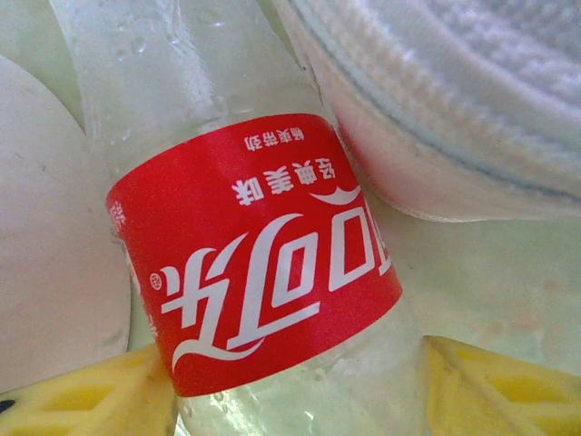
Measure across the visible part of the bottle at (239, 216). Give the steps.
True size ≈ 5.3 cm
Opposite edges: (127, 257), (353, 176)
Size in the image = sqrt((353 - 127)^2 + (257 - 176)^2) = 240 px
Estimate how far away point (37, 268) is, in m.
0.144
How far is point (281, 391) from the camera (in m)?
0.065
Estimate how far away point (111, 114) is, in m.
0.080
